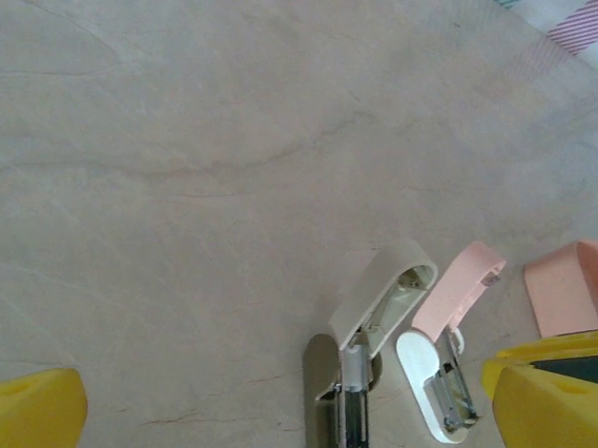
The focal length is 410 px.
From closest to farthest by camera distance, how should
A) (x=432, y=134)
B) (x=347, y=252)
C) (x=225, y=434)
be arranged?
(x=225, y=434) < (x=347, y=252) < (x=432, y=134)

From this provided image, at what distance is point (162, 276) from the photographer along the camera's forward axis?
0.174 meters

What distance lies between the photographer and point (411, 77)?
35.2cm

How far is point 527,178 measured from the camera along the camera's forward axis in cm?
40.3

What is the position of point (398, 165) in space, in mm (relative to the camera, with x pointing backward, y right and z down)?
(-296, 71, -41)

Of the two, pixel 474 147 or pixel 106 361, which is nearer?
pixel 106 361

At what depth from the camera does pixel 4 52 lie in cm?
17.3

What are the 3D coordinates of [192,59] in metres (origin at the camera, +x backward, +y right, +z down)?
(-0.229, -0.059, -0.091)

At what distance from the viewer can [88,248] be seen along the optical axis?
0.531ft

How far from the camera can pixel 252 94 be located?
9.59 inches

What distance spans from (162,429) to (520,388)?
12.6 cm

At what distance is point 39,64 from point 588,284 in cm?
35.1

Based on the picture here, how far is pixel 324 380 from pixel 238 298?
53 millimetres

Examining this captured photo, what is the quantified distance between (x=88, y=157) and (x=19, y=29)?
66 millimetres

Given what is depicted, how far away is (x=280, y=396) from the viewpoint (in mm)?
183

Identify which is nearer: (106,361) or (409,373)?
(106,361)

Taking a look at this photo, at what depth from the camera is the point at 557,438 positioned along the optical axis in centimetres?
7.3

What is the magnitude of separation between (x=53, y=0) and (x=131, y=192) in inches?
4.09

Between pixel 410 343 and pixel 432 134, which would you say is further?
pixel 432 134

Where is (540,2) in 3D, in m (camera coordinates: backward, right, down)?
(-0.557, 0.318, -0.291)

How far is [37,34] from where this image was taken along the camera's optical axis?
184mm

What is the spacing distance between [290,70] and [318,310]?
0.156 metres

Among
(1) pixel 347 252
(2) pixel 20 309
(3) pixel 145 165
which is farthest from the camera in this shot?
(1) pixel 347 252
